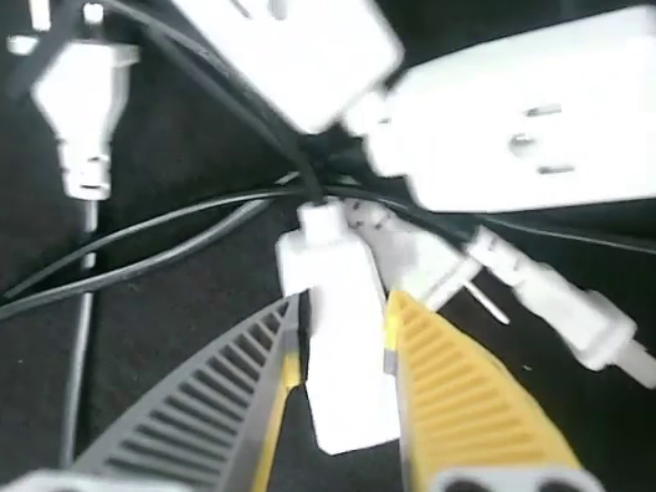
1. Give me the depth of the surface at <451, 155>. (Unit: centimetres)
11.8cm.
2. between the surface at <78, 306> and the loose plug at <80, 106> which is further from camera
My answer is the surface at <78, 306>.
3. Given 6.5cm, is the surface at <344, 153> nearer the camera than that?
No
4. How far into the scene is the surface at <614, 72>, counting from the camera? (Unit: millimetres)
Close to 99mm.
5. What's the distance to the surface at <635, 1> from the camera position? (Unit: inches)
About 4.7in.
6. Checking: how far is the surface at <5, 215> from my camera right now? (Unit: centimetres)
It's about 15.0cm away.
